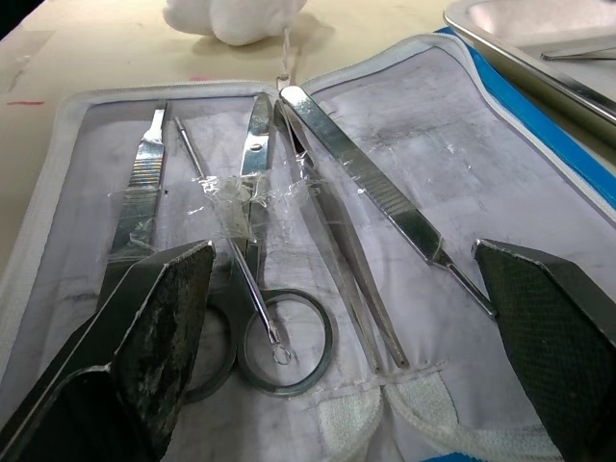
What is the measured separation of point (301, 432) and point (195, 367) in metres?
0.03

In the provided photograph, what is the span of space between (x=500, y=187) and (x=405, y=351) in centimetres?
6.4

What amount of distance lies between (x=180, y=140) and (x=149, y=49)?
0.461 ft

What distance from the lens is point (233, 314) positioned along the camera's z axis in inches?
3.73

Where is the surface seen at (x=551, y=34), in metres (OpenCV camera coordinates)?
(0.154, -0.121, 0.232)

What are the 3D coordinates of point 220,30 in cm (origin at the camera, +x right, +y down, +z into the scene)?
(-4.8, -11.1, 21.0)

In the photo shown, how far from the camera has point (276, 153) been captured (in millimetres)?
137

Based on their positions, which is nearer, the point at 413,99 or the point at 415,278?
the point at 415,278

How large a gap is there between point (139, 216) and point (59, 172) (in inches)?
1.57

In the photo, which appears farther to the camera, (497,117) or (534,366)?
(497,117)

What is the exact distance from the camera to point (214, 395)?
0.08 meters

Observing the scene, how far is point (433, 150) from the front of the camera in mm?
132

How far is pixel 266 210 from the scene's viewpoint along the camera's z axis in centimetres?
11.7

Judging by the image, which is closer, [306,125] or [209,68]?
[306,125]

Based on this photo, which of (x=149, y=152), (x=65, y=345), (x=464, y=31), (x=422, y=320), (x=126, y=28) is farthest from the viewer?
(x=126, y=28)

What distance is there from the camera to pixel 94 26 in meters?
0.27

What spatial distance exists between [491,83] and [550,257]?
105 millimetres

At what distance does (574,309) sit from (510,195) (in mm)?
61

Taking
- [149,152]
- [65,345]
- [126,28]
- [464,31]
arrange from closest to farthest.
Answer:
[65,345]
[149,152]
[464,31]
[126,28]

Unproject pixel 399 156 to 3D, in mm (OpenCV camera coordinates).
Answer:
(33, -25, 132)

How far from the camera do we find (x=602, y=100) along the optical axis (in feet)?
0.47

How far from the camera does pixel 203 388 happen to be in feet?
0.27

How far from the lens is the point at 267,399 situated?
0.08m
